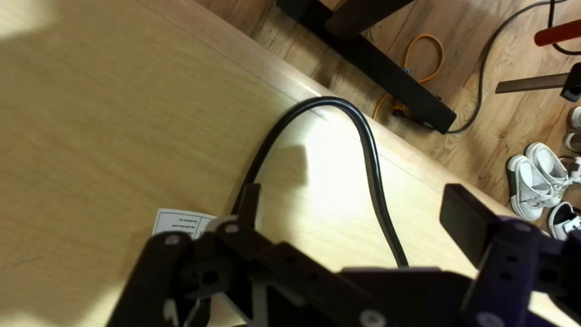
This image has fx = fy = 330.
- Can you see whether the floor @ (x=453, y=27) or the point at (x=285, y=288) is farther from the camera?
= floor @ (x=453, y=27)
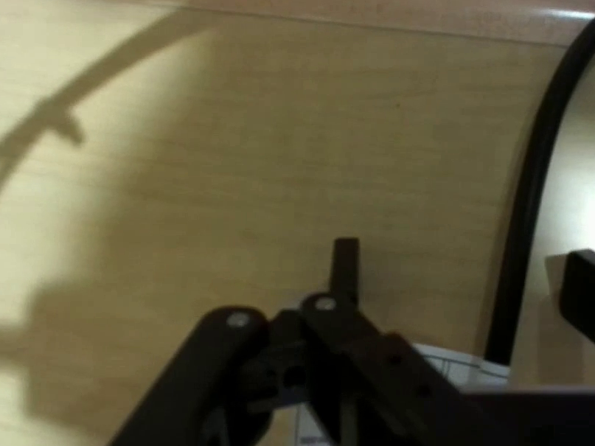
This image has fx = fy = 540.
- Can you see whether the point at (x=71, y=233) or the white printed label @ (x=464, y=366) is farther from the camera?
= point at (x=71, y=233)
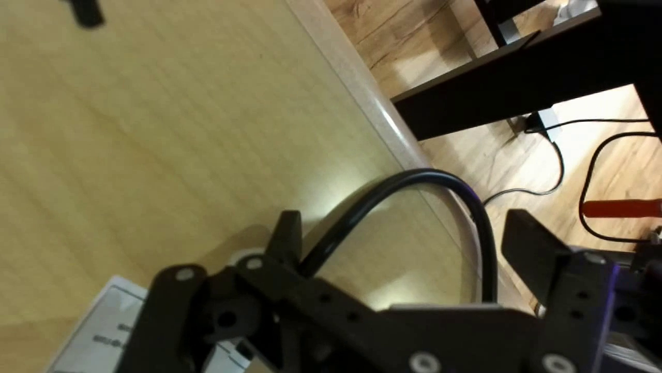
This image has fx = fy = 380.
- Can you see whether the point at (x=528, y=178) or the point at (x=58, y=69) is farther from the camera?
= point at (x=528, y=178)
